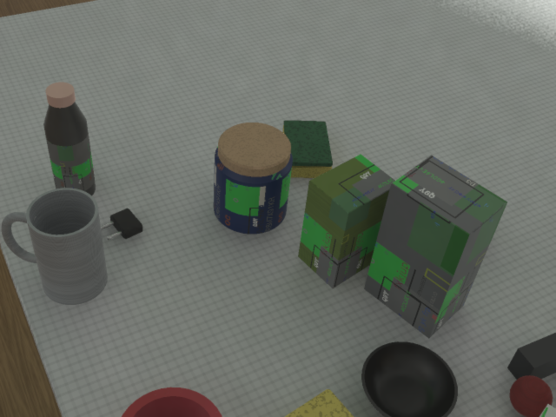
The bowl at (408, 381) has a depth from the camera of 71.2 centimeters.
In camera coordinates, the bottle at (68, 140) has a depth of 79.3 centimeters.
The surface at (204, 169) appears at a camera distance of 92.0 centimeters.
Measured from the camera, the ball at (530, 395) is 67.4 centimeters away.
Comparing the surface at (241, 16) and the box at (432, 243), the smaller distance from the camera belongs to the box at (432, 243).
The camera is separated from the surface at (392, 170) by 94.9 centimeters.
